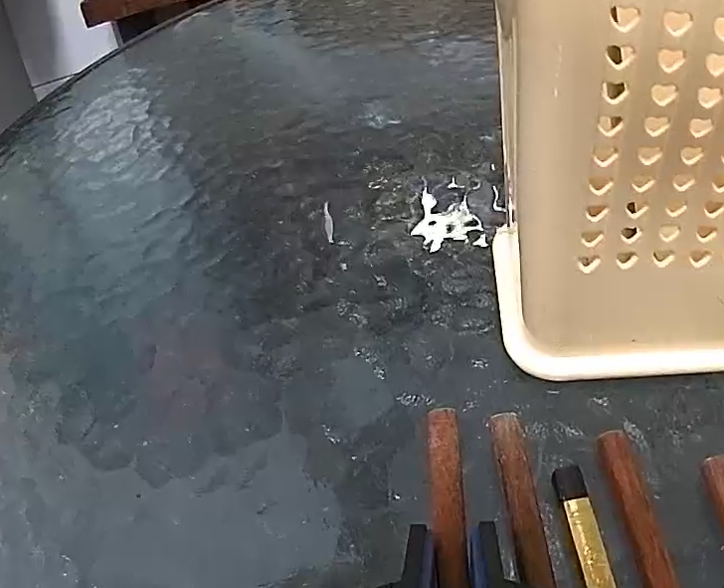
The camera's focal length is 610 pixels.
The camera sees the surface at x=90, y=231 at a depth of 24.1 cm.
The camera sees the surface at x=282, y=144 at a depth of 25.9 cm.
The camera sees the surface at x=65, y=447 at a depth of 16.4 cm.
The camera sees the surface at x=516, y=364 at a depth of 15.4 cm.
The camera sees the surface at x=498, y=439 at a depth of 13.9 cm.
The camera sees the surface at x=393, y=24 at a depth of 35.2 cm.
